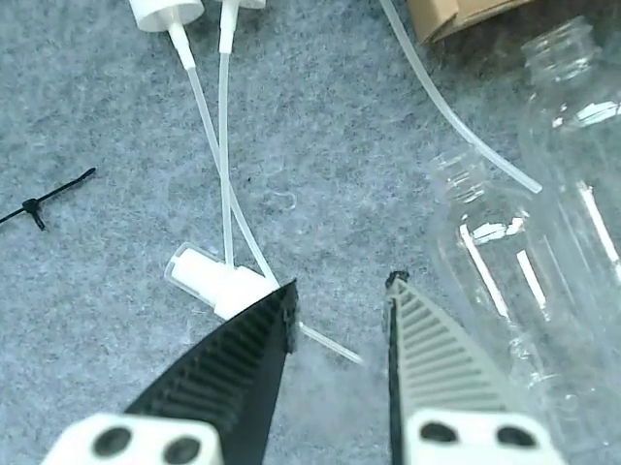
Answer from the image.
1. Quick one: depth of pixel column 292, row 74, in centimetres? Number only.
16.0
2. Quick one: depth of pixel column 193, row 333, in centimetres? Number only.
19.7
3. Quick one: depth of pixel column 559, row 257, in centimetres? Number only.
17.0
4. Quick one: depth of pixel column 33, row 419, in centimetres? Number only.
22.4
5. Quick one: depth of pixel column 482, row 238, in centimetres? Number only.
17.0
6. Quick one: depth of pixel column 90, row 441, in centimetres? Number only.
7.3
